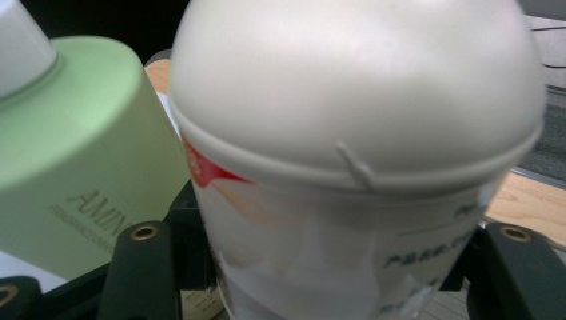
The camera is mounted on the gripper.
Tell me the distance from the viewpoint to the spot at pixel (x=86, y=127). A rough figure will do. Reply in plain English. Roughly 80 millimeters from the viewpoint.
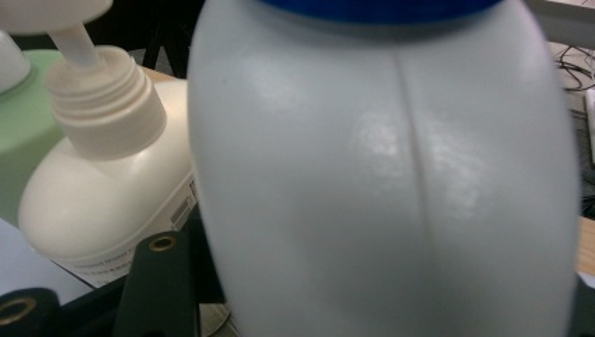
Tell me the distance from the viewpoint to the spot at pixel (x=139, y=108). A rough figure will do. Reply in plain English. Roughly 108 millimeters from the viewpoint.
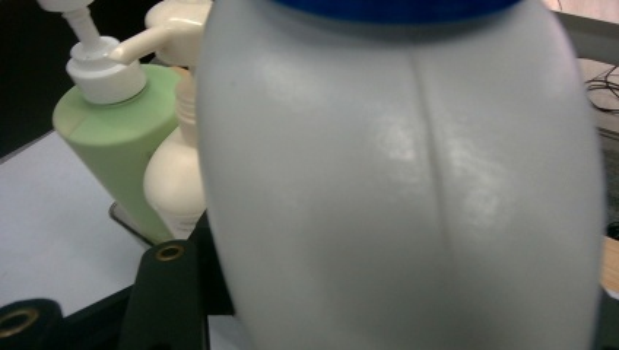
Tell me the distance from the viewpoint to the spot at pixel (x=123, y=247). A rough figure will do. Reply in plain English. Roughly 333 millimeters from the viewpoint.
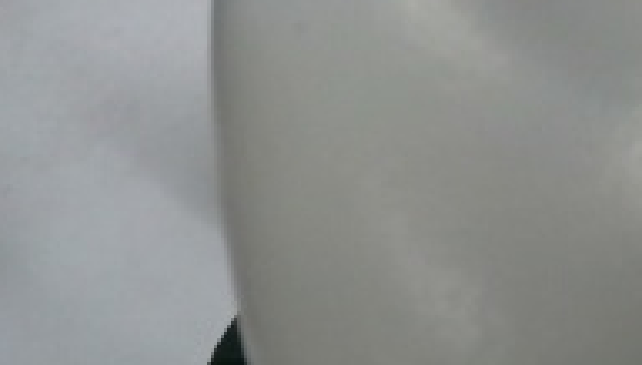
Tell me the distance from the viewpoint to the spot at pixel (x=21, y=102). A rough figure will do. Reply in plain English. Roughly 449 millimeters from the viewpoint.
